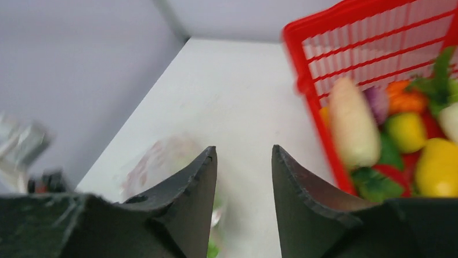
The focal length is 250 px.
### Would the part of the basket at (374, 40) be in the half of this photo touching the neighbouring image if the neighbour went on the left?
no

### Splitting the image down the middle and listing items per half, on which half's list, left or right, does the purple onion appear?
right

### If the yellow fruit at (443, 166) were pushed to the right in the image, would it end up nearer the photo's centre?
no

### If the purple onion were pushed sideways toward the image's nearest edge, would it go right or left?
right

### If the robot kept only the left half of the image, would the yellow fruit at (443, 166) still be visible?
no

